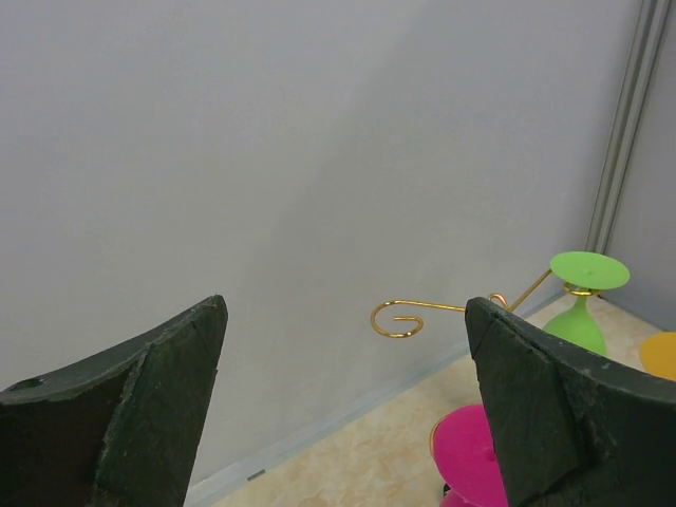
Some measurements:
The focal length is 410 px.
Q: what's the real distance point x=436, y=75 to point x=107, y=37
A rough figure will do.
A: 34 cm
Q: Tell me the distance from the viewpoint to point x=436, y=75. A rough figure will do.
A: 49 cm
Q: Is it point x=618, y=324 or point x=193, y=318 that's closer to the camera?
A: point x=193, y=318
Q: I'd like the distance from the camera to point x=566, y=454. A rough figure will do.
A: 8 cm
